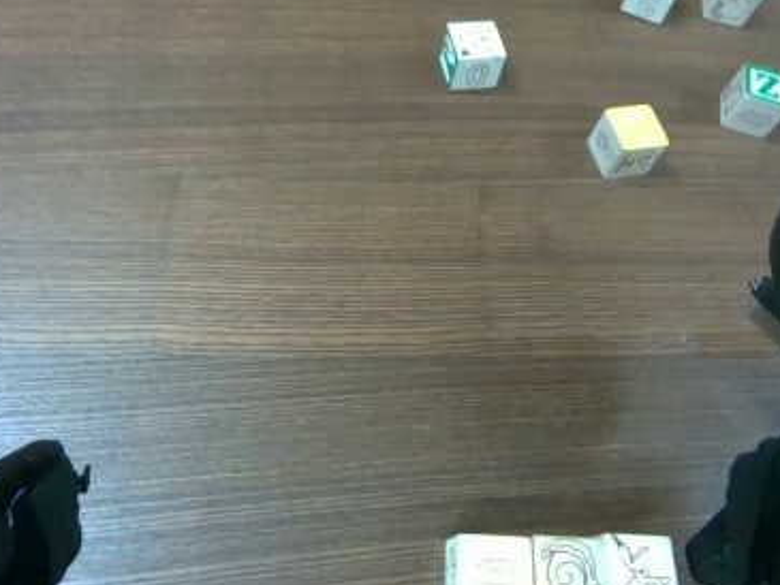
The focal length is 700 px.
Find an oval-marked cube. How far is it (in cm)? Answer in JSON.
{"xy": [757, 95], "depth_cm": 42.3}
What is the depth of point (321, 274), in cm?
35.4
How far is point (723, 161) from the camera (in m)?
0.432
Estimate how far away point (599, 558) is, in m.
0.275
